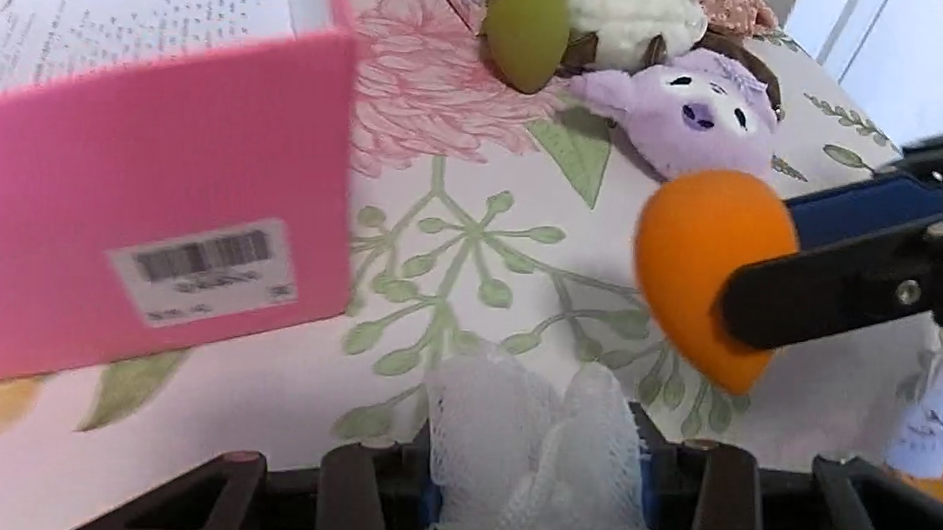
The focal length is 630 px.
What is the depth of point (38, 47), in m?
0.252
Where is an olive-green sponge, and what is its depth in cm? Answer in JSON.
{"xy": [525, 33], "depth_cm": 28.3}
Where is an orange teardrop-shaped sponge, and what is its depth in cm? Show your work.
Location: (694, 272)
Edge pixels: (687, 362), (732, 171)
Size in the image = √((732 - 687)² + (362 - 171)²) = 196 px
Physical size ≈ 5.0 cm
Distance = focal length × physical size / size in the image = 630 × 5.0 / 196 = 16.1 cm
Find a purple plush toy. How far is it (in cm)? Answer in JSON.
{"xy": [694, 122], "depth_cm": 26.5}
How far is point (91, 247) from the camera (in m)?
0.133
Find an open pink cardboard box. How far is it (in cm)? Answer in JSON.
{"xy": [132, 205], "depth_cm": 13.0}
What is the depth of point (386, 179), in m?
0.250
